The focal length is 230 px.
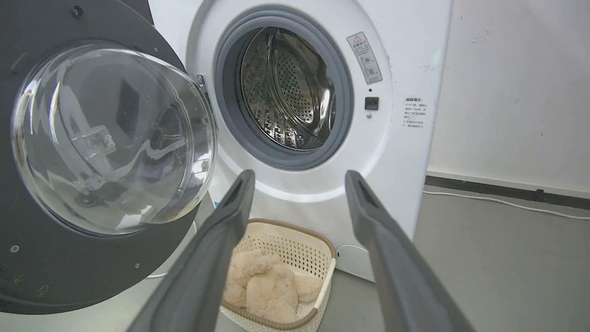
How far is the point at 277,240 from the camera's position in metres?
0.64

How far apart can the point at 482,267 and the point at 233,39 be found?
0.85 m

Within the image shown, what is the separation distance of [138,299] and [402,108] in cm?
83.1

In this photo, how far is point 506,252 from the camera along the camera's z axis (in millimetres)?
624

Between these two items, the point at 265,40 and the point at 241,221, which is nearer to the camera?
the point at 241,221

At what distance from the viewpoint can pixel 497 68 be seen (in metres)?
0.66

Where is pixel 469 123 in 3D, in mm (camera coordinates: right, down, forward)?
(608, -133, 766)

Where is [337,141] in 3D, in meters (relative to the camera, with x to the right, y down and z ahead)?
(0.088, -0.042, 0.451)

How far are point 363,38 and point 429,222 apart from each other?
2.230 ft

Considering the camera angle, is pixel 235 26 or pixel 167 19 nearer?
pixel 235 26

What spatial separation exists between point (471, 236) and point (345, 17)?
74.4 centimetres

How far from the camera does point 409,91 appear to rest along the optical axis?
335 mm

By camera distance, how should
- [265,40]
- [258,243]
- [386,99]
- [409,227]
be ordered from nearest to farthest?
[386,99]
[409,227]
[265,40]
[258,243]

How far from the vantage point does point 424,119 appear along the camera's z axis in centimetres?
34.1

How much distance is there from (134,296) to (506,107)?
4.205 ft

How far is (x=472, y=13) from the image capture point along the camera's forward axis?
0.63 meters

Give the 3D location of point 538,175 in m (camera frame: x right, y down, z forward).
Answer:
(0.838, 0.047, 0.733)

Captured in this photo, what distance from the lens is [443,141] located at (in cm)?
83.3

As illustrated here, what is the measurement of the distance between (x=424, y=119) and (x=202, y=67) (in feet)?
1.61

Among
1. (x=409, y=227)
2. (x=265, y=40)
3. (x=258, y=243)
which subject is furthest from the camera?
(x=258, y=243)

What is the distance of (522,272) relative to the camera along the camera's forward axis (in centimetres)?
56.4

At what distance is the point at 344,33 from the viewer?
1.172ft

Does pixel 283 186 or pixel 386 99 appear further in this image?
pixel 283 186
